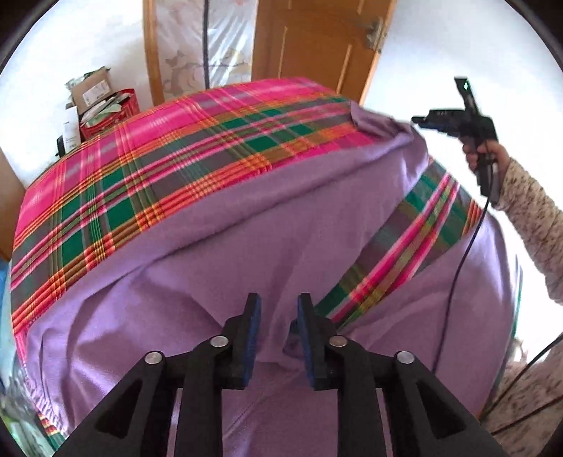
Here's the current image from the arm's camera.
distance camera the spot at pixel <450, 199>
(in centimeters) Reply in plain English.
Looks like 28.8 centimeters.

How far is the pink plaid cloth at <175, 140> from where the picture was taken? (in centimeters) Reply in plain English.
It's roughly 28.2 centimeters from the lens.

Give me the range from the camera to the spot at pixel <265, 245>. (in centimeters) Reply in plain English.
The camera is 18.9 centimeters from the spot at pixel <265, 245>.

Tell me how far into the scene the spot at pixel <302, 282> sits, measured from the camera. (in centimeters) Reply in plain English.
Close to 17.4 centimeters.

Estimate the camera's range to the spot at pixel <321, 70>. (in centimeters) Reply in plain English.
I'd say 94.7 centimeters.

